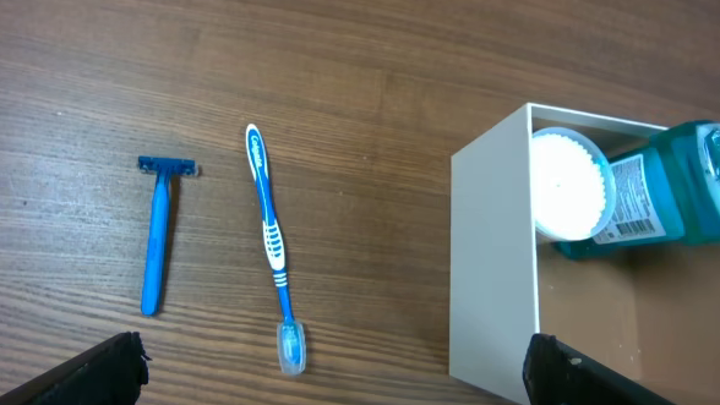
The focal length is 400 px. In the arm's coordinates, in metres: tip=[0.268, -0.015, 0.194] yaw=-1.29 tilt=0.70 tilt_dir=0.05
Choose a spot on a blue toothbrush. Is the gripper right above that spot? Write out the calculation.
Blue toothbrush: pixel (290, 334)
Going straight down, the gripper lands at: (281, 320)
Error right in the picture ≈ 0.006 m
Error up in the picture ≈ -0.010 m
Picture right, in the arm's axes = (cos(yaw), sin(yaw)) = (cos(-1.29), sin(-1.29)) = (0.277, -0.961)
Picture up, in the arm's axes = (-sin(yaw), cos(yaw)) = (0.961, 0.277)
Move = error right × picture right + error up × picture up = 0.006 × (0.277, -0.961) + (-0.010) × (0.961, 0.277) = (-0.008, -0.009) m
Target = tip + move = (0.268, -0.015) + (-0.008, -0.009) = (0.260, -0.024) m
Distance to move = √((-0.008)² + (-0.009)²) = 0.012 m
Lined up (within 0.02 m)? 0.012 < 0.02, so yes
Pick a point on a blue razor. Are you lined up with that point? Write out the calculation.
Blue razor: pixel (168, 167)
Going straight down, the gripper lands at: (281, 320)
Error right in the picture ≈ -0.086 m
Error up in the picture ≈ 0.107 m
Picture right, in the arm's axes = (cos(yaw), sin(yaw)) = (cos(-1.29), sin(-1.29)) = (0.277, -0.961)
Picture up, in the arm's axes = (-sin(yaw), cos(yaw)) = (0.961, 0.277)
Move = error right × picture right + error up × picture up = -0.086 × (0.277, -0.961) + 0.107 × (0.961, 0.277) = (0.079, 0.112) m
Target = tip + move = (0.268, -0.015) + (0.079, 0.112) = (0.347, 0.097) m
Distance to move = √(0.079² + 0.112²) = 0.137 m
Lined up (within 0.02 m)? 0.137 ≥ 0.02, so no
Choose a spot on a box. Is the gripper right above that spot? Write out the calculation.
Box: pixel (631, 305)
Going straight down, the gripper lands at: (281, 320)
Error right in the picture ≈ 0.313 m
Error up in the picture ≈ 0.011 m
Picture right, in the arm's axes = (cos(yaw), sin(yaw)) = (cos(-1.29), sin(-1.29)) = (0.277, -0.961)
Picture up, in the arm's axes = (-sin(yaw), cos(yaw)) = (0.961, 0.277)
Move = error right × picture right + error up × picture up = 0.313 × (0.277, -0.961) + 0.011 × (0.961, 0.277) = (0.097, -0.298) m
Target = tip + move = (0.268, -0.015) + (0.097, -0.298) = (0.365, -0.313) m
Distance to move = √(0.097² + (-0.298)²) = 0.313 m
Lined up (within 0.02 m)? 0.313 ≥ 0.02, so no
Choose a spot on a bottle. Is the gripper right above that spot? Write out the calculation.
Bottle: pixel (671, 174)
Going straight down, the gripper lands at: (281, 320)
Error right in the picture ≈ 0.236 m
Error up in the picture ≈ 0.091 m
Picture right, in the arm's axes = (cos(yaw), sin(yaw)) = (cos(-1.29), sin(-1.29)) = (0.277, -0.961)
Picture up, in the arm's axes = (-sin(yaw), cos(yaw)) = (0.961, 0.277)
Move = error right × picture right + error up × picture up = 0.236 × (0.277, -0.961) + 0.091 × (0.961, 0.277) = (0.153, -0.202) m
Target = tip + move = (0.268, -0.015) + (0.153, -0.202) = (0.421, -0.217) m
Distance to move = √(0.153² + (-0.202)²) = 0.253 m
Lined up (within 0.02 m)? 0.253 ≥ 0.02, so no
